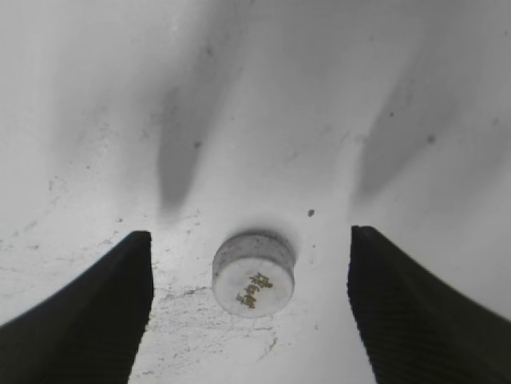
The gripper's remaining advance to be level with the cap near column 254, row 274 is 0.3 inches.
